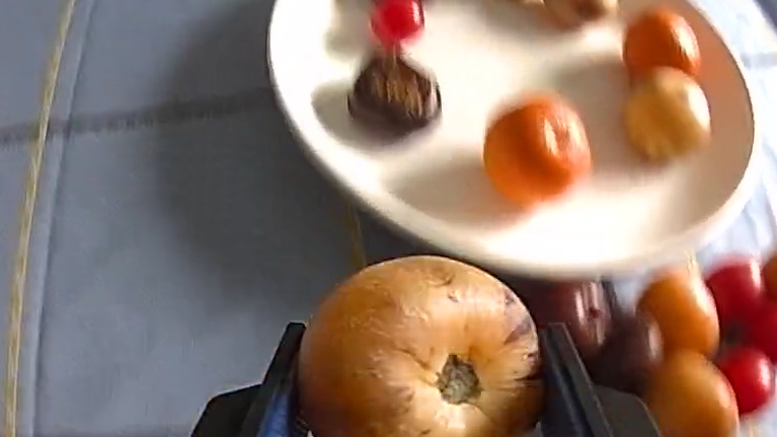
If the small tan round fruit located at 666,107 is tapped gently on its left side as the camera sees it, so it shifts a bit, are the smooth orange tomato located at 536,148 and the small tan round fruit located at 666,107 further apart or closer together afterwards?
further apart
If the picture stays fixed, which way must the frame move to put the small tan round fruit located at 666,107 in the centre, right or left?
right
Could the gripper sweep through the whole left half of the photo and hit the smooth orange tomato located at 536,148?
no
